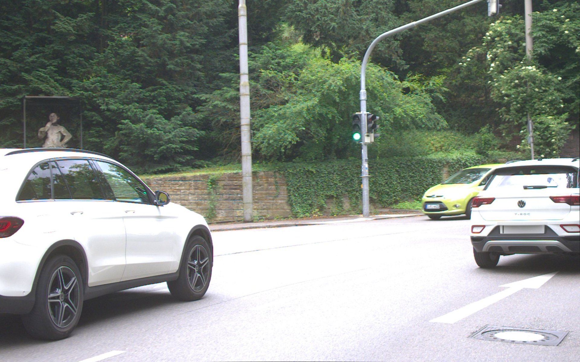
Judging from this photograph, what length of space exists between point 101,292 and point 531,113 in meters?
29.0

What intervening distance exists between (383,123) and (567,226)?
18.0 meters

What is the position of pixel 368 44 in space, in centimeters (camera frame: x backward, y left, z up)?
(-3709, -286, 473)

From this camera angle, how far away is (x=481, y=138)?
38.8m

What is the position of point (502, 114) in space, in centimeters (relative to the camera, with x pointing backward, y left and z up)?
(-3981, -824, 240)

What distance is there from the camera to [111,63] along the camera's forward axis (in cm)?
3493

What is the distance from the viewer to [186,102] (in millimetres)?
36324

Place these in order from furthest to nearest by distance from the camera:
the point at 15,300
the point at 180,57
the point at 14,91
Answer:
1. the point at 180,57
2. the point at 14,91
3. the point at 15,300

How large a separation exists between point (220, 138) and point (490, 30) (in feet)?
35.0

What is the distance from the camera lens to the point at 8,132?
35936 mm

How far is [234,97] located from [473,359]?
27.6 m

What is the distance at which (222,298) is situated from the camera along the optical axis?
11.9 meters

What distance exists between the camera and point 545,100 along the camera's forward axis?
36.0 meters

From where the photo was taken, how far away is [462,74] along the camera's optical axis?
127 ft

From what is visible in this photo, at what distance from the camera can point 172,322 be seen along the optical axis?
9970mm

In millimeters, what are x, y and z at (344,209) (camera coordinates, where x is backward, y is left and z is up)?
(-33068, -1801, -1020)

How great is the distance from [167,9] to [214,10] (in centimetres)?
176

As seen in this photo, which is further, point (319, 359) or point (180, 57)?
point (180, 57)

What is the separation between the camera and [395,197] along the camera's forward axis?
111 ft

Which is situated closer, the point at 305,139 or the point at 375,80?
the point at 375,80

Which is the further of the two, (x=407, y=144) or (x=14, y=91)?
(x=407, y=144)

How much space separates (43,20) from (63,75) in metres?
2.51

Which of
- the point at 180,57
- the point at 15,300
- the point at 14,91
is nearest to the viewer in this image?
the point at 15,300
